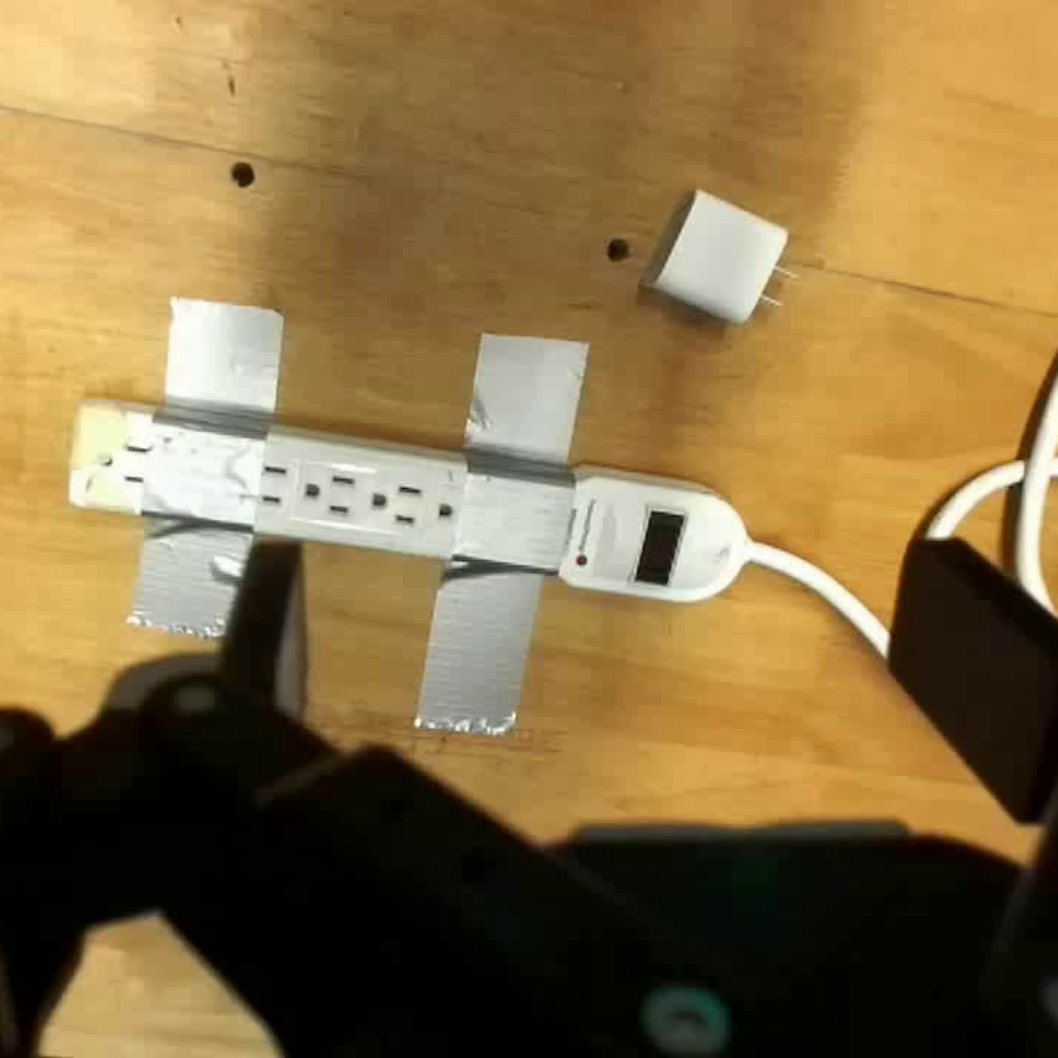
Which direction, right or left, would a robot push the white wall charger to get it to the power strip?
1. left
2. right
1
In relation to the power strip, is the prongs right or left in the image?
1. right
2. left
1
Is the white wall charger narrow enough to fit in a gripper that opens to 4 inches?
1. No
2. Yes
2
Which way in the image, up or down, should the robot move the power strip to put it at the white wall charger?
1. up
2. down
1
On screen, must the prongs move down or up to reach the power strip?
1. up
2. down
2
